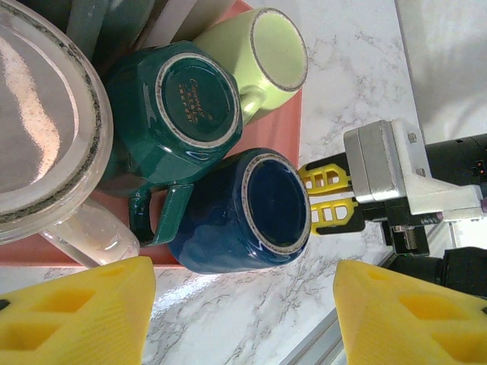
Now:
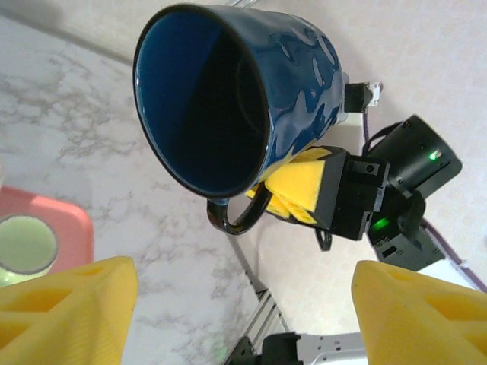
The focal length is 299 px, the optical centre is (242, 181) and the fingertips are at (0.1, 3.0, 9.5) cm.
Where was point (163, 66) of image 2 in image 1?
out of view
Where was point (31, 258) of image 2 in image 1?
[285, 73]
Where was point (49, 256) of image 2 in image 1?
[299, 76]
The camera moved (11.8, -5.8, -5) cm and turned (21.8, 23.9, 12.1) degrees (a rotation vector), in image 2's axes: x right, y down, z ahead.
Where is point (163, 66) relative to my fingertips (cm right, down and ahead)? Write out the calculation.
Match in image 1: out of view, so can't triangulate
Depth by eye ~ 15.5 cm
Right of the camera = (x - centre x) * depth / focal length = (163 - 242) * 15.5 / 299 = -4.1 cm
Down from the camera = (y - centre y) * depth / focal length = (66 - 181) * 15.5 / 299 = -6.0 cm
Offset = (right, down, depth) - fingertips = (-4.1, -6.0, 15.5) - (0.1, 3.0, 9.5) = (-4.2, -9.0, 6.0) cm
Would the fingertips close on that exact spot? no
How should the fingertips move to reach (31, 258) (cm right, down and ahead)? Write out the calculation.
Match in image 1: (285, 73)
Lens distortion: small
Without the rotation = (285, 73) rotated by (-21.8, -23.9, -12.1) degrees = (147, 197)
Parallax in x = 147 - 31 = 116 px
Pixels from centre = 147 - 242 = -95 px
Depth = (focal length * move right - pixels from centre * move ahead) / parallax = (299 * 11.8 - (-95) * (-5)) / 116 = (3528.2 - 475) / 116 = 3053.2 / 116 = 26.3 cm
Right of the camera ~ -18.8 cm
Down from the camera ~ 7.0 cm
Offset = (right, down, depth) - fingertips = (-18.8, 7.0, 26.3) - (0.1, 3.0, 9.5) = (-18.9, 4.0, 16.8) cm
Would the fingertips close on that exact spot? no
